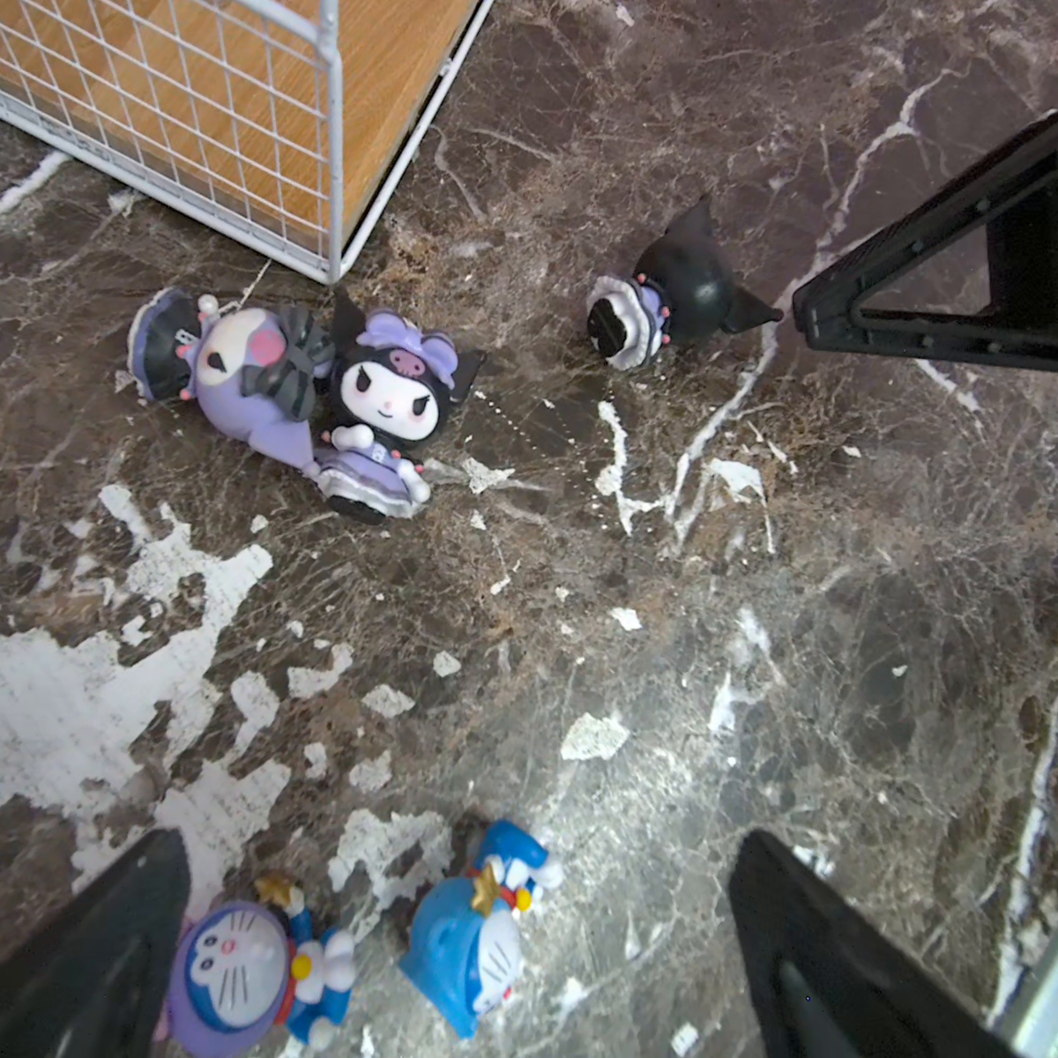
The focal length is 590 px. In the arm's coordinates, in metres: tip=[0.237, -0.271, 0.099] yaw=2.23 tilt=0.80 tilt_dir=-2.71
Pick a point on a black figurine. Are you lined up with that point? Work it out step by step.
Black figurine: at (683, 299)
Going straight down, the gripper lands at: (392, 798)
Error right in the picture ≈ 0.094 m
Error up in the picture ≈ 0.152 m
Picture right, in the arm's axes = (cos(yaw), sin(yaw)) = (cos(2.23), sin(2.23)) = (-0.612, 0.790)
Picture up, in the arm's axes = (-sin(yaw), cos(yaw)) = (-0.790, -0.612)
Move = error right × picture right + error up × picture up = 0.094 × (-0.612, 0.790) + 0.152 × (-0.790, -0.612) = (-0.178, -0.019) m
Goal = tip + move = (0.237, -0.271) + (-0.178, -0.019) = (0.059, -0.290) m
Length of the move = √((-0.178)² + (-0.019)²) = 0.179 m
Lined up (within 0.02 m)? 0.179 ≥ 0.02, so no
